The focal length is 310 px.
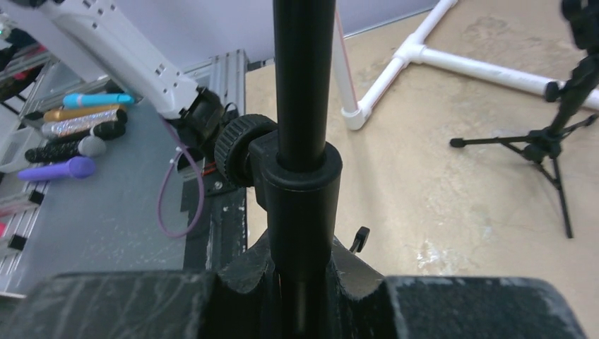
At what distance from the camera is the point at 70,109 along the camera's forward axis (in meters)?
0.794

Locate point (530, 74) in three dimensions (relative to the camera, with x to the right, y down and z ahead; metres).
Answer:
(0.353, -0.156, 0.475)

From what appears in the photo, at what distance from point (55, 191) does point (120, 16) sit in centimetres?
52.4

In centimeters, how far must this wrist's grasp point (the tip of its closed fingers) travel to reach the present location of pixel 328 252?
6.4

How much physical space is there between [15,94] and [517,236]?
70.84 inches

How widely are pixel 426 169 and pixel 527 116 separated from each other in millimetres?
176

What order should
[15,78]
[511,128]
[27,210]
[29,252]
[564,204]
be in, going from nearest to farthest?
[564,204] < [511,128] < [29,252] < [27,210] < [15,78]

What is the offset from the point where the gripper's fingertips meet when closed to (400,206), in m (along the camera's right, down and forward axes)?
(0.143, 0.023, 0.309)

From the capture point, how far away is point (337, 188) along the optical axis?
0.234ft

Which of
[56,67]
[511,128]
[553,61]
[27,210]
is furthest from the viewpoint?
[56,67]

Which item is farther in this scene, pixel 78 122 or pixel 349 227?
pixel 78 122

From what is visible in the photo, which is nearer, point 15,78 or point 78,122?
point 78,122

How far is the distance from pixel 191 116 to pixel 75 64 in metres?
0.758

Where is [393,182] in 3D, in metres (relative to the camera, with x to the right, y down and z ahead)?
(0.137, 0.014, 0.480)

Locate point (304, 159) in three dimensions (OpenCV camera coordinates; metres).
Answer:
(0.000, -0.003, 0.065)

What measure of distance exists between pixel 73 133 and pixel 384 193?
0.744 m

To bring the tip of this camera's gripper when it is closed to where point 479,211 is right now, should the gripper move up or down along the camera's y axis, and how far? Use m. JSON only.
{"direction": "down", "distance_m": 0.026}

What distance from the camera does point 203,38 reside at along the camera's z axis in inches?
29.13

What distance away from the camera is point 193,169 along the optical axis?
1.964ft

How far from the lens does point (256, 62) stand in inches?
30.19

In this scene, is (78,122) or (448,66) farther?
(78,122)

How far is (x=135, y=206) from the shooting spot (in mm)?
604

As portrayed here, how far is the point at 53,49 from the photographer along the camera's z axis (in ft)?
2.953

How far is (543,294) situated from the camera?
0.034 m

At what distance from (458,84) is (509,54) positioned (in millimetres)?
107

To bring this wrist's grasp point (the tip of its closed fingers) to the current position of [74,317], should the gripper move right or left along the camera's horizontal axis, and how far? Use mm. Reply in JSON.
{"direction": "left", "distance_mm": 21}

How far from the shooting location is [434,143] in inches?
19.38
